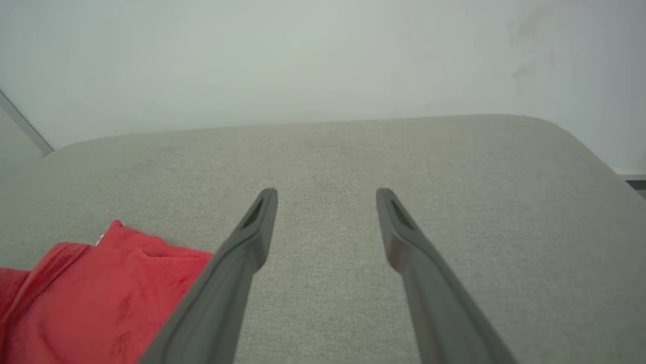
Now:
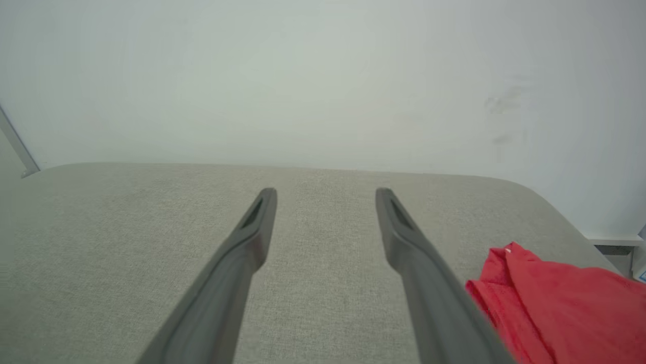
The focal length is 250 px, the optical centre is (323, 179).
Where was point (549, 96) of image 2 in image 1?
[576, 18]
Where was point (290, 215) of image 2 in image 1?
[296, 171]
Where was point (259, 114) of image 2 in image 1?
[256, 70]
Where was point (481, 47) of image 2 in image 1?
out of view
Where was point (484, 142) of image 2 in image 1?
[503, 78]
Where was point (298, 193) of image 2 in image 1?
[303, 148]
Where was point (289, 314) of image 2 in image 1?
[300, 264]
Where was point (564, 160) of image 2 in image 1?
[591, 92]
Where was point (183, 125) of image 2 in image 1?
[181, 91]
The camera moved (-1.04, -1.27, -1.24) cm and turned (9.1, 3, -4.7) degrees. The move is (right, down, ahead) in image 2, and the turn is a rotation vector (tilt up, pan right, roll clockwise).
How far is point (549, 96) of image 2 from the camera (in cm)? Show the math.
In image 1: (576, 18)
Lens distortion: too large to triangulate
Depth ≈ 53.9 cm
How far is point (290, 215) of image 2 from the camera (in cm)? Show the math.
In image 1: (296, 171)
Lens distortion: small
Without the rotation = (296, 171) rotated by (-9.1, -3, 4.7) degrees = (282, 208)
Disparity in x = 282 - 290 = -8 px, too small to triangulate
Depth ≈ 36.6 cm
